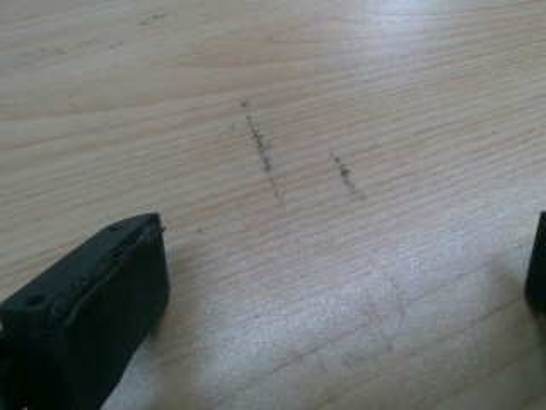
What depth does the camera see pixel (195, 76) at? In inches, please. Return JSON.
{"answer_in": 5.3}
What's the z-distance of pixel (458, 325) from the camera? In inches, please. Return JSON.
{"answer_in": 3.5}
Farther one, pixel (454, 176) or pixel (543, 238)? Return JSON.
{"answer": "pixel (454, 176)"}
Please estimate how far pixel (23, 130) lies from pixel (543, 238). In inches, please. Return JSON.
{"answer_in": 6.1}
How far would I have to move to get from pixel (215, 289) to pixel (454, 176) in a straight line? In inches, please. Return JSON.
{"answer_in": 3.0}
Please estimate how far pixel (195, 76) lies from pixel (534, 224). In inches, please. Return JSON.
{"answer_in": 4.7}
